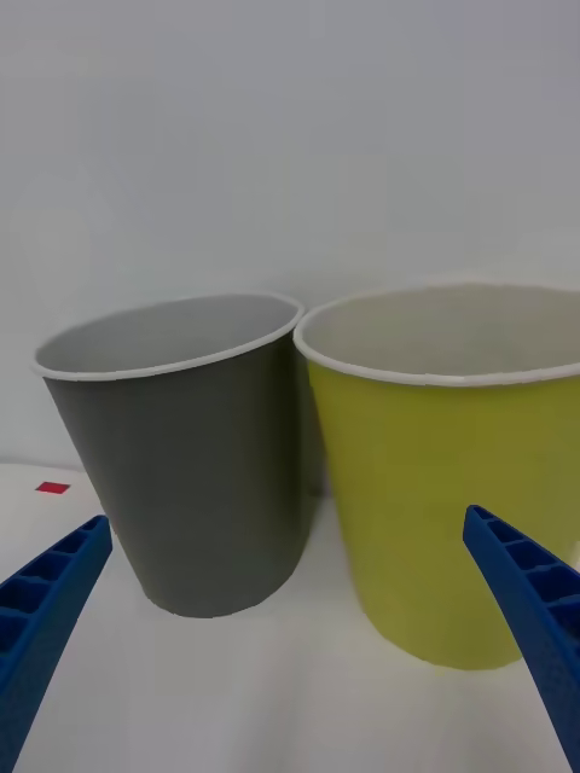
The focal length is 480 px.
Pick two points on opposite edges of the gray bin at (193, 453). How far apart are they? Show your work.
Actual size ≈ 28.5 cm
Edges: (164, 304), (208, 617)
Size in pixels = √((208 - 164)² + (617 - 304)²) = 316 px
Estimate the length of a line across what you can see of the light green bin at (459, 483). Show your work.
Actual size ≈ 28.4 cm
Edges: (437, 288), (437, 664)
Size in pixels = 664 - 288 = 376 px
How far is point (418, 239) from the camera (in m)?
0.377
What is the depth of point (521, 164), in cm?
33.3
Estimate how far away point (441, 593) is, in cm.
30.0
